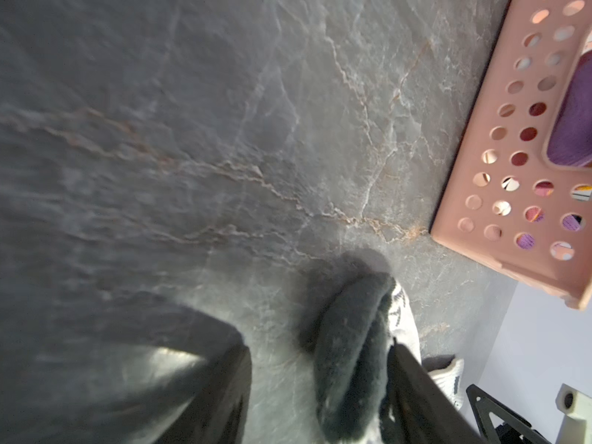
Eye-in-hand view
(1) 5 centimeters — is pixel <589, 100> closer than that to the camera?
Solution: No
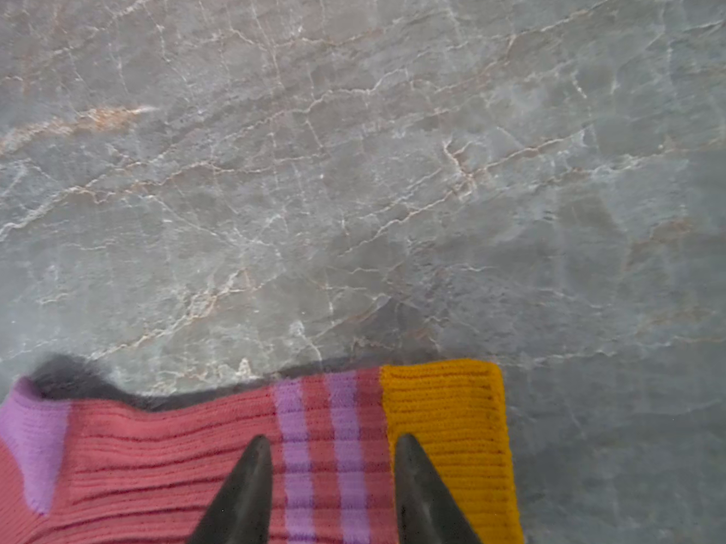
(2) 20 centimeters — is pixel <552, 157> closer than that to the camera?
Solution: Yes
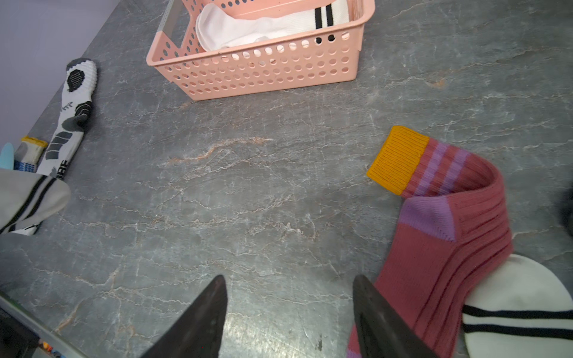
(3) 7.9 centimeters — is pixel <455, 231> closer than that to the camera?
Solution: No
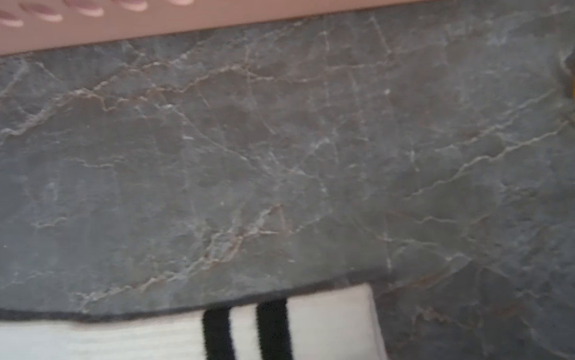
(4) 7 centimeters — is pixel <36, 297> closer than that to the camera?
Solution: No
